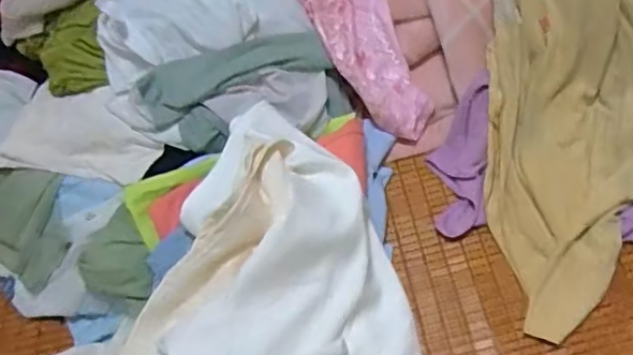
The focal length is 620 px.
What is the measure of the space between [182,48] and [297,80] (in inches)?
8.07

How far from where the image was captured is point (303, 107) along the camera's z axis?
105.3cm

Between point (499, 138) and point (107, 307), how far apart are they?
2.230 ft

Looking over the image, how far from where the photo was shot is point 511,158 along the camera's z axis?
99.9cm

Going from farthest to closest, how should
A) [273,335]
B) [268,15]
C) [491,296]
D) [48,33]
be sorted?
[48,33]
[268,15]
[491,296]
[273,335]

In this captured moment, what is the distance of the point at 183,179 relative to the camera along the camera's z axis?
1000 millimetres

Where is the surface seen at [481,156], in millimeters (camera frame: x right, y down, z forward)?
(280, -36, 1020)

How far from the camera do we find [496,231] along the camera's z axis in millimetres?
976

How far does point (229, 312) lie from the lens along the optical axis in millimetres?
830

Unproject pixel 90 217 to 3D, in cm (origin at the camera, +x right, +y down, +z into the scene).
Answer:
(-34.8, 6.0, 102.7)

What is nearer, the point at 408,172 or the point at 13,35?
the point at 408,172

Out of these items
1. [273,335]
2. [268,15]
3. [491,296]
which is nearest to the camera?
[273,335]

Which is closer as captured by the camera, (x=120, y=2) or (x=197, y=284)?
(x=197, y=284)

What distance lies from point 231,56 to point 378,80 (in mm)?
256

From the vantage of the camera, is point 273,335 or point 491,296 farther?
point 491,296

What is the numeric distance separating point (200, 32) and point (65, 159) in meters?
0.30

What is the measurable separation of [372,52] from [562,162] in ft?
1.26

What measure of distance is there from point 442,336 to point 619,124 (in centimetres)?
47.8

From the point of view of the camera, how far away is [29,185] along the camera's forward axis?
107.1cm

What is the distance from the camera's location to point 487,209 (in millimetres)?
995

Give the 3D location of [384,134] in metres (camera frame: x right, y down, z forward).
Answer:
(0.128, -0.080, 1.140)

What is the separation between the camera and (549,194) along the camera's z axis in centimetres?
95.6

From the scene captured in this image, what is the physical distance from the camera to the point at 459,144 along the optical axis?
1045 millimetres
